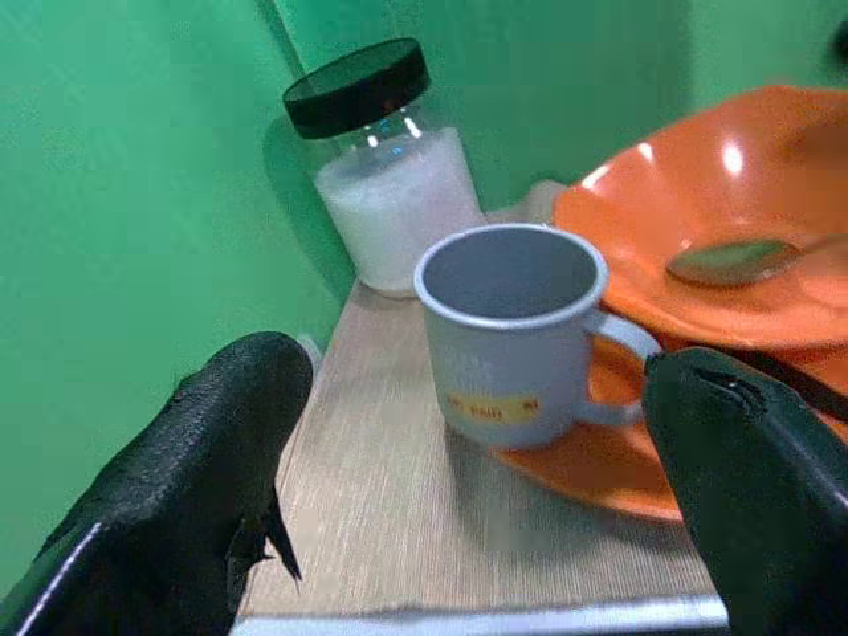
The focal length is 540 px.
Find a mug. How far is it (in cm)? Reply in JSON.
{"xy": [510, 292], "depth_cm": 26.4}
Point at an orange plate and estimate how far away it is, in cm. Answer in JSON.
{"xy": [755, 166], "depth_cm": 30.9}
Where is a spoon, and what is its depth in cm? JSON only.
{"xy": [743, 261], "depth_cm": 29.2}
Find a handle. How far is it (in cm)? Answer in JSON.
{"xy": [599, 323], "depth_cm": 20.4}
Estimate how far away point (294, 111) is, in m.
0.326
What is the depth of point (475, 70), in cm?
39.5
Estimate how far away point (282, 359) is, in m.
0.091
